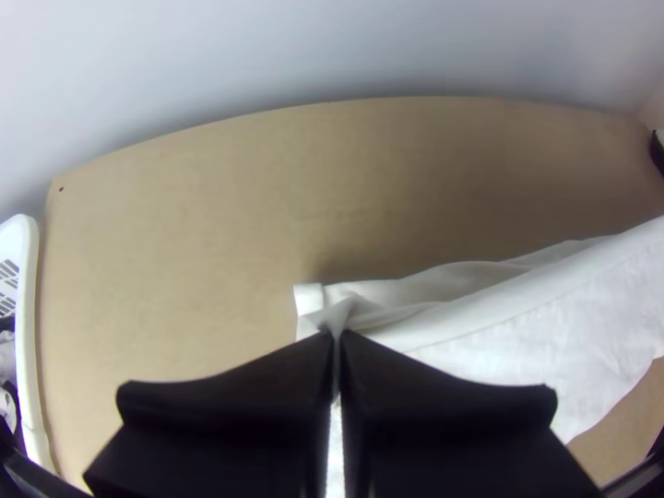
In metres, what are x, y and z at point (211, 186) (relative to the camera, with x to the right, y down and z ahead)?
(-0.106, -0.055, 0.263)

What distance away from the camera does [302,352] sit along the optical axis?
0.080 meters

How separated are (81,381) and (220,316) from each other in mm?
140

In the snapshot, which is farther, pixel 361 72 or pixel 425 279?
pixel 361 72

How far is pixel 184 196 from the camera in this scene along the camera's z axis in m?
0.257

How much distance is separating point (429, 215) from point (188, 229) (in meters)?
0.204

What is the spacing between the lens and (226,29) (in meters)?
0.296

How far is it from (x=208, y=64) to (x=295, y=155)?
198 mm

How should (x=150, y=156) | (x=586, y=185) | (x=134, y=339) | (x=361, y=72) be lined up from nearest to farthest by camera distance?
(x=134, y=339) < (x=150, y=156) < (x=586, y=185) < (x=361, y=72)

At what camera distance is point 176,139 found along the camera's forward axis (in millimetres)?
286

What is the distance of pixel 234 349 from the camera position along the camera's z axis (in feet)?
0.681

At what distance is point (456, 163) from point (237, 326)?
252mm

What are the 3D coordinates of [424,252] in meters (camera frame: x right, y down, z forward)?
(0.075, 0.002, 0.250)

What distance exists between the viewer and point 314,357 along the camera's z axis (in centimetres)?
7.6

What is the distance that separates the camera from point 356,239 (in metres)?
0.250

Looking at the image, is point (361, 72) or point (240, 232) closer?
point (240, 232)

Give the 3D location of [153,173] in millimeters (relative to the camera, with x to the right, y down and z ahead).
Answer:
(-172, -73, 266)

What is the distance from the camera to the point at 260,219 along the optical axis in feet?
0.828

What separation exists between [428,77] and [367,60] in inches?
4.48

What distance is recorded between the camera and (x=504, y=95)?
0.498 m

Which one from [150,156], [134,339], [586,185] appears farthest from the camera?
[586,185]

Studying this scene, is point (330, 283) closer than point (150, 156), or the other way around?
point (330, 283)

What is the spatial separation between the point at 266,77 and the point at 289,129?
14.6 cm
